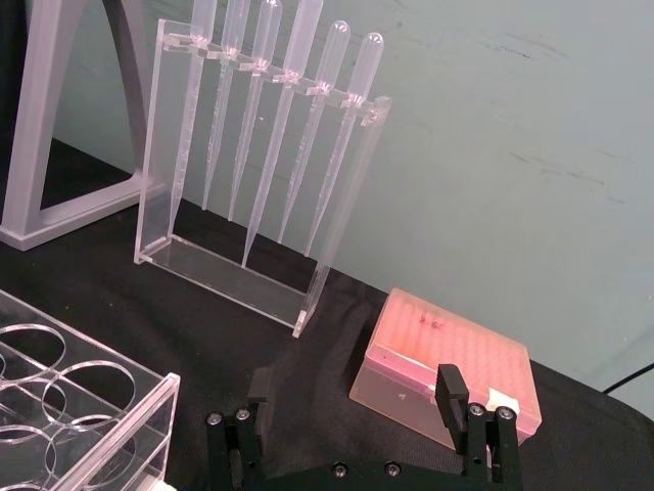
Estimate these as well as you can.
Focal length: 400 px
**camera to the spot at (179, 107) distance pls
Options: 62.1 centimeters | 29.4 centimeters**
29.4 centimeters

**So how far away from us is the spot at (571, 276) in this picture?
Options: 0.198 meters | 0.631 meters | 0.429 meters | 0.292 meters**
0.631 meters

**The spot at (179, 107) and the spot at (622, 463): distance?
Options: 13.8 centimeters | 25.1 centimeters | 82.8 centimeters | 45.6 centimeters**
45.6 centimeters

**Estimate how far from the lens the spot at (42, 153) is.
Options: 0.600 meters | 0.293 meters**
0.293 meters

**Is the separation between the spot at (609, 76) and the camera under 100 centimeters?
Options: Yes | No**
Yes

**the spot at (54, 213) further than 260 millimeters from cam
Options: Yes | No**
Yes

